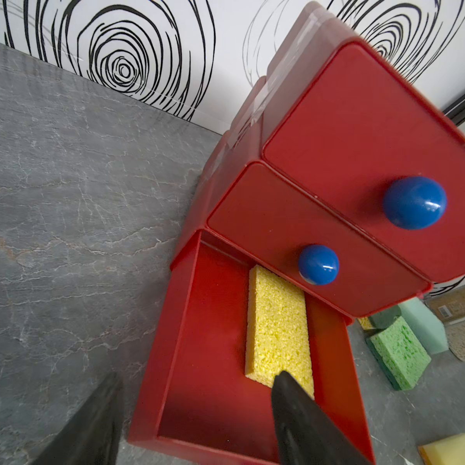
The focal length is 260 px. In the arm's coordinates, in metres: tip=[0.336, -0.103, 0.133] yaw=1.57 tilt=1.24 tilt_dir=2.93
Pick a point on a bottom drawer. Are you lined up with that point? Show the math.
Bottom drawer: at (203, 419)
Going straight down, the gripper lands at: (102, 425)
Gap right in the image ≈ 0.080 m
Gap up in the image ≈ 0.008 m
Image right, in the arm's axes = (cos(yaw), sin(yaw)) = (cos(1.57), sin(1.57)) = (0.001, 1.000)
Image up, in the arm's axes = (-sin(yaw), cos(yaw)) = (-1.000, 0.001)
Move = gap right × image right + gap up × image up = 0.080 × (0.001, 1.000) + 0.008 × (-1.000, 0.001) = (-0.008, 0.080) m
Target = tip + move = (0.336, -0.103) + (-0.008, 0.080) = (0.328, -0.023) m
Distance to move = √((-0.008)² + 0.080²) = 0.080 m
Lined up (within 0.02 m)? 0.080 ≥ 0.02, so no
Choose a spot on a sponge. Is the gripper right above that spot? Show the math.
Sponge: at (278, 349)
Going straight down, the gripper lands at: (102, 425)
Gap right in the image ≈ 0.159 m
Gap up in the image ≈ 0.066 m
Image right, in the arm's axes = (cos(yaw), sin(yaw)) = (cos(1.57), sin(1.57)) = (0.001, 1.000)
Image up, in the arm's axes = (-sin(yaw), cos(yaw)) = (-1.000, 0.001)
Move = gap right × image right + gap up × image up = 0.159 × (0.001, 1.000) + 0.066 × (-1.000, 0.001) = (-0.066, 0.159) m
Target = tip + move = (0.336, -0.103) + (-0.066, 0.159) = (0.270, 0.056) m
Distance to move = √((-0.066)² + 0.159²) = 0.172 m
Lined up (within 0.02 m)? 0.172 ≥ 0.02, so no
